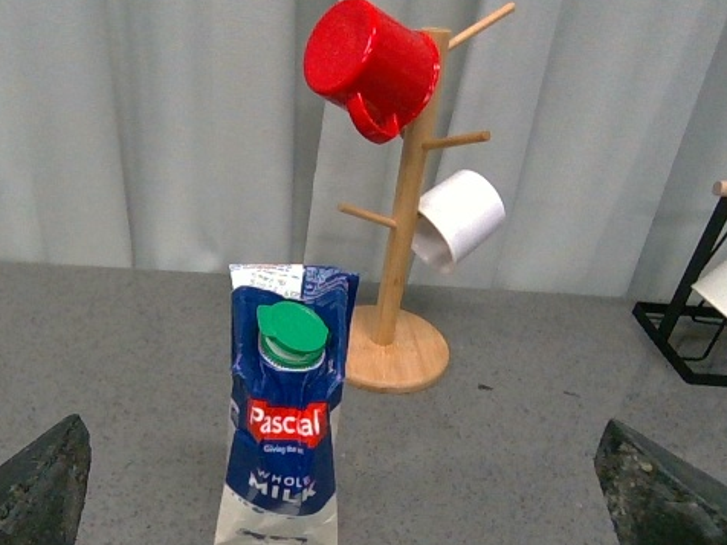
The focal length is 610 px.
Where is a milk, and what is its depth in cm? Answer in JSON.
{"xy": [280, 458], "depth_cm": 28.2}
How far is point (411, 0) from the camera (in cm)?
55.8
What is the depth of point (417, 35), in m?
0.413
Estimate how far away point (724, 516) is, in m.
0.075
